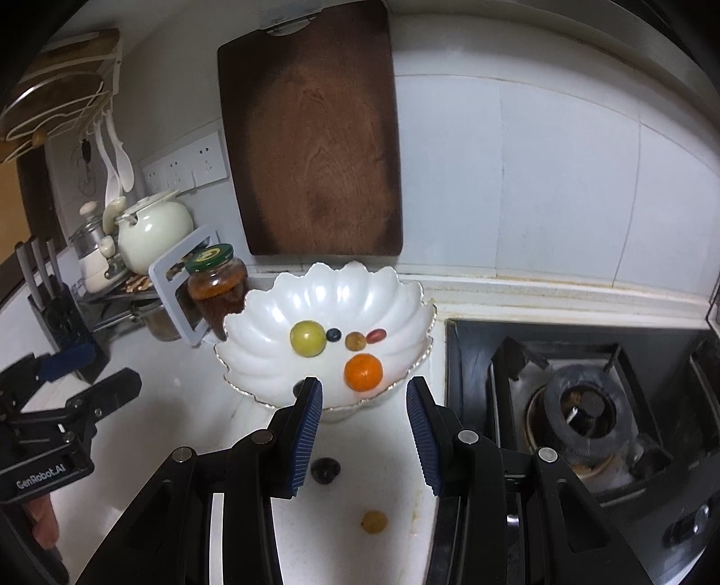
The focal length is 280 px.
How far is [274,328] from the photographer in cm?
41.7

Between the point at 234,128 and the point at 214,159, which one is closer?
the point at 234,128

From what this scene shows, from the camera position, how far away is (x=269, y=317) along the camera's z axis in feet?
1.371

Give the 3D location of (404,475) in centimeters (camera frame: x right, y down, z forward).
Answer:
(4.0, 16.5, 23.8)

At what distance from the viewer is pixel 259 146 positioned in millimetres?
344

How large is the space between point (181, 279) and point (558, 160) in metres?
0.608

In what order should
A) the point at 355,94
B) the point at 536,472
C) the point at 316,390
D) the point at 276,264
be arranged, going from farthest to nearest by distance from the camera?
the point at 276,264 → the point at 355,94 → the point at 316,390 → the point at 536,472

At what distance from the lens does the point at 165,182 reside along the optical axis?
428 mm

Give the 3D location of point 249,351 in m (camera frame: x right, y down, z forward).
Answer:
(-0.160, 0.059, 0.364)

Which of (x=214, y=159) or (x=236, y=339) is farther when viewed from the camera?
(x=214, y=159)

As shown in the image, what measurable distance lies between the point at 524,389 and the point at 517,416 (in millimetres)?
39

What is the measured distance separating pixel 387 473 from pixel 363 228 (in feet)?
1.043

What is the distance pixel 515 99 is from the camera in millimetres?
250

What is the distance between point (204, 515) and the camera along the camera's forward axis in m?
0.052

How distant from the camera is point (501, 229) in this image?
374 millimetres

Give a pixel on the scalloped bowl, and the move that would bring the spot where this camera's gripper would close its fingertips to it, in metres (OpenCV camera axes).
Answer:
[396,293], offset (0.048, -0.061, 0.287)

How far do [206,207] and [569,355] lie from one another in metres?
0.641

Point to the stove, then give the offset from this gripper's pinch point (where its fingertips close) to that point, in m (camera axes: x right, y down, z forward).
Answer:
(581,404), offset (0.222, 0.061, 0.078)

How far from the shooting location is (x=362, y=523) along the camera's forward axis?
0.192 m
